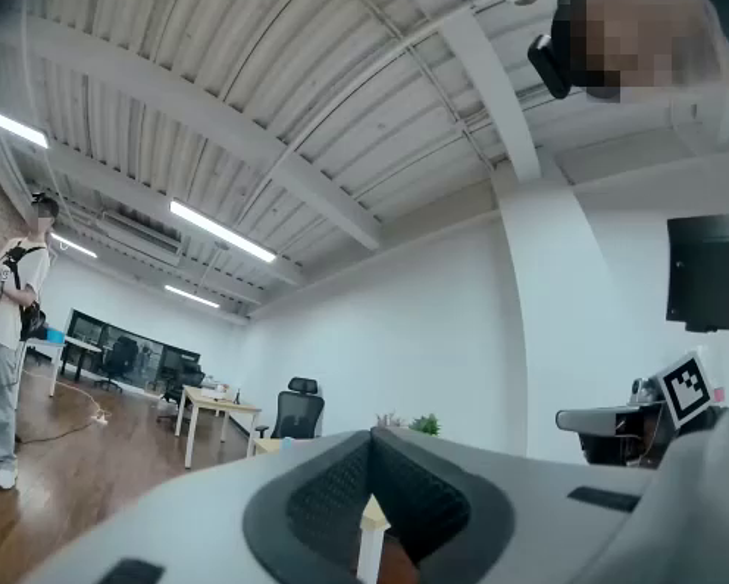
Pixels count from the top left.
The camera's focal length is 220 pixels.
Say the depth of the spot at [241, 175]. Use metres. -> It's roughly 2.90 m from the lens.
Which has the lower depth value, the spot at [497, 227] or the spot at [322, 156]? -> Going with the spot at [497, 227].
So how far away from us is the spot at [209, 353] in this picture in metres? -> About 6.45 m from the camera.
How far away does the spot at [384, 289] sit from the point where this was shot in metres? -> Estimated at 3.09 m.
Could you estimate how far the spot at [327, 172] is from the camera in metres? -> Around 2.81 m.
Has the spot at [406, 356] got more than 1 m of space between it and the camera? Answer yes or no. -> Yes
